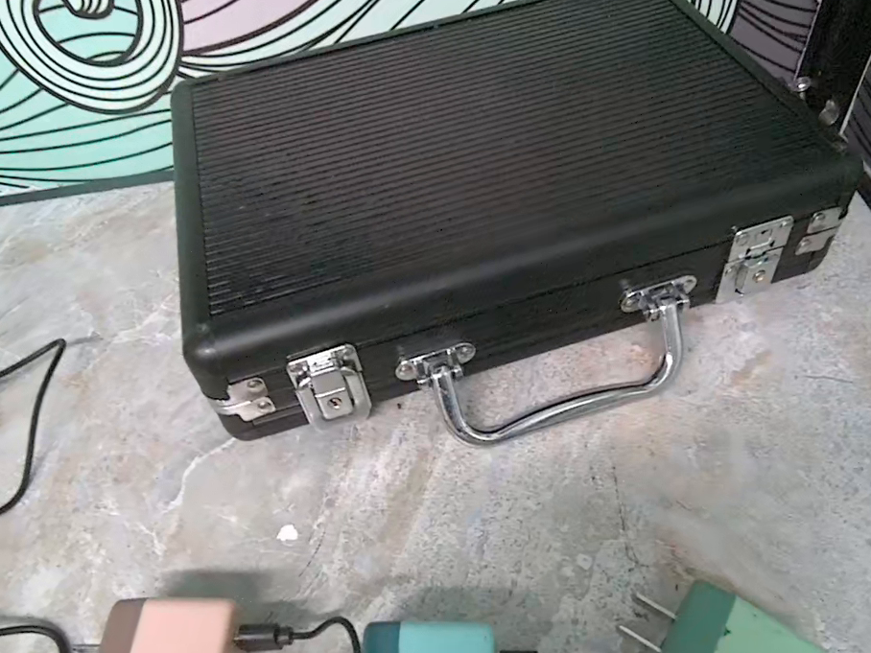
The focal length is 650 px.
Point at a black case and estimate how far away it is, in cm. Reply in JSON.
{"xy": [498, 212], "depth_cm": 28.0}
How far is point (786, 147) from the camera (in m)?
0.292
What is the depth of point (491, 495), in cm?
27.6
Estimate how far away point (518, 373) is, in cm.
31.1
